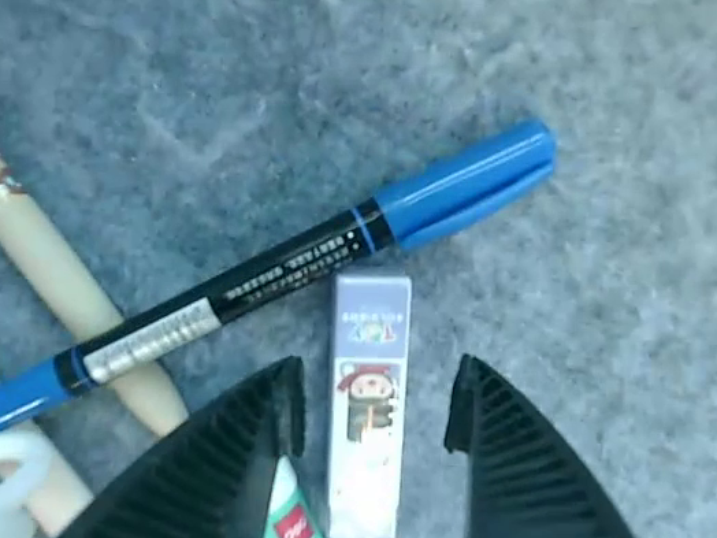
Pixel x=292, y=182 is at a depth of 14cm.
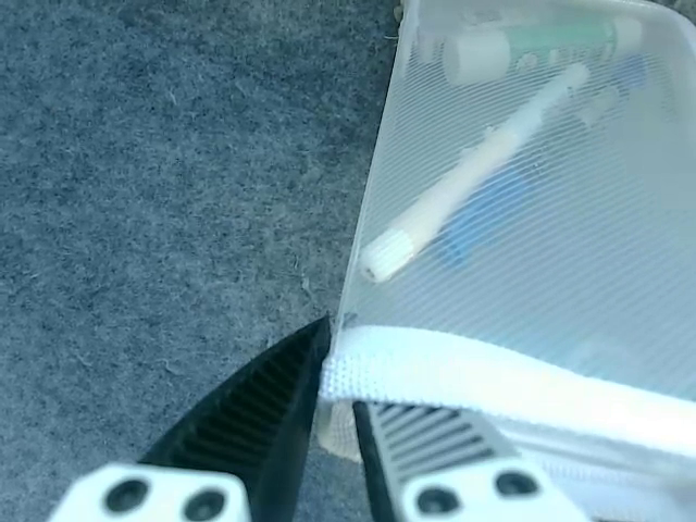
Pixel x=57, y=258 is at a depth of 25cm.
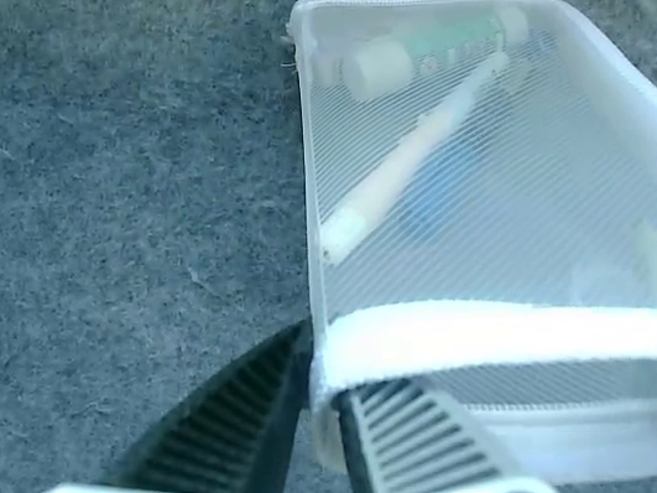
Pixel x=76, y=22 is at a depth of 28cm.
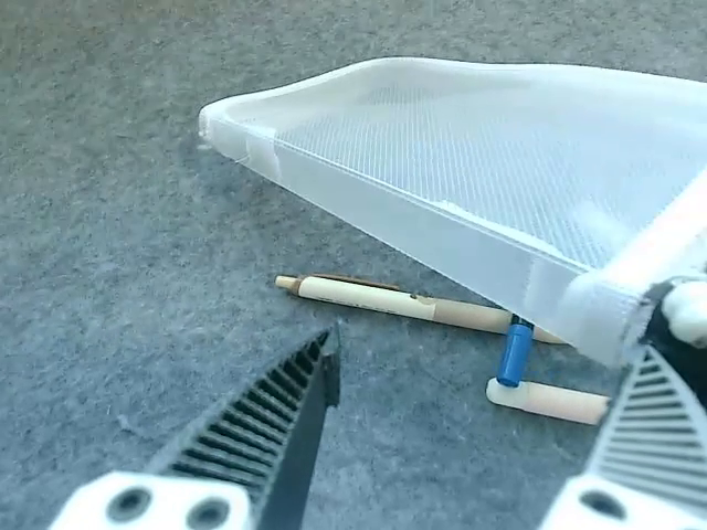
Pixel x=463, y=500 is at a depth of 20cm.
